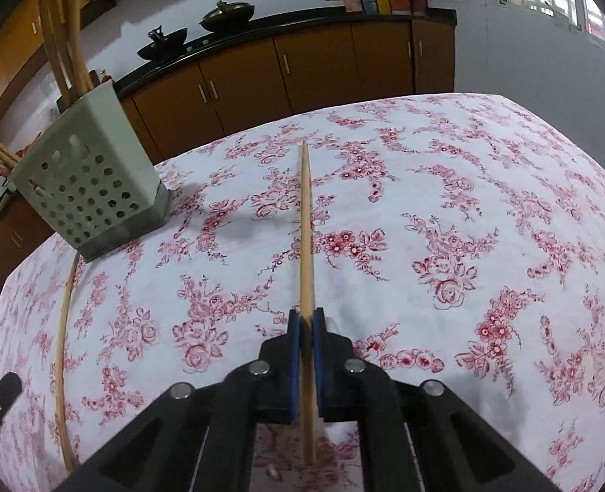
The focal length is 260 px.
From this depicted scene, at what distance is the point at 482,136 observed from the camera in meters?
0.22

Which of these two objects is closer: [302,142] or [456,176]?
[456,176]

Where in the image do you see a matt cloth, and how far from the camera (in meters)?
(452,192), 0.169 meters

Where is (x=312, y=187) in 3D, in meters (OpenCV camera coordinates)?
(0.008, -0.047, 0.201)

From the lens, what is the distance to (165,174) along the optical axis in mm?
278

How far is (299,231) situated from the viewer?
171mm

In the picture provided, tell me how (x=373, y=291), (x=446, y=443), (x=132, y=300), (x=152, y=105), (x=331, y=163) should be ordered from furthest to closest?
(x=152, y=105)
(x=331, y=163)
(x=132, y=300)
(x=373, y=291)
(x=446, y=443)

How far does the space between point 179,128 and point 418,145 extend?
4.172 feet

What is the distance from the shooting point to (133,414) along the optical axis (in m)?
0.10

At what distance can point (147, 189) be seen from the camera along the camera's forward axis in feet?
0.62

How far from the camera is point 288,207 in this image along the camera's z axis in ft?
0.62

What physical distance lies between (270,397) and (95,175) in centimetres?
20.9

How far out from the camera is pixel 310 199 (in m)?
0.19

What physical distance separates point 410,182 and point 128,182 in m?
0.23

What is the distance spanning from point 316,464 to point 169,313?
0.12m

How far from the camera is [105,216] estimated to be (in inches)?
7.18

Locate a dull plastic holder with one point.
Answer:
[88,184]

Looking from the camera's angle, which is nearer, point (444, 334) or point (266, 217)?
point (444, 334)

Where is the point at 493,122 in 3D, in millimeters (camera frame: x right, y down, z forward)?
(261, -173, 245)
